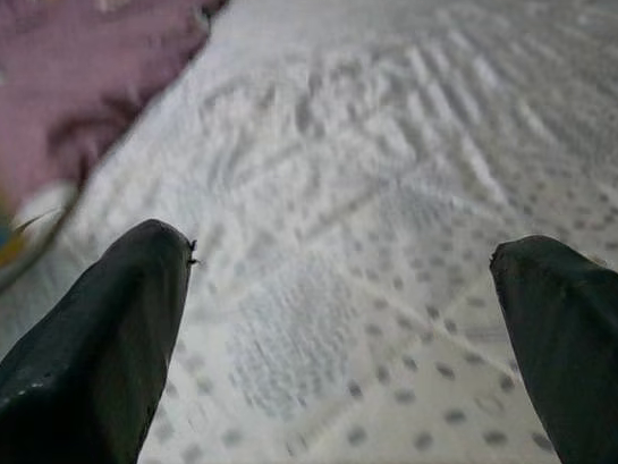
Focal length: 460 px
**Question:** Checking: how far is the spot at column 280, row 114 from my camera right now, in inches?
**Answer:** 19.0 inches, roughly.

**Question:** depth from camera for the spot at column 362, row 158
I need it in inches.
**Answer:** It's about 15.3 inches away.

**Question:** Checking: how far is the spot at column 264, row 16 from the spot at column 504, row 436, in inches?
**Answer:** Around 32.6 inches.

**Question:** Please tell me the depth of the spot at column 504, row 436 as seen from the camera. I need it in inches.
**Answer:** Roughly 7.6 inches.

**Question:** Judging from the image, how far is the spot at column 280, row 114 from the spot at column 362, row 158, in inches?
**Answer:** It comes to 5.4 inches.

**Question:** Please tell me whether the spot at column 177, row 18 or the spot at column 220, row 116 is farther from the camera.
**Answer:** The spot at column 177, row 18 is deeper.

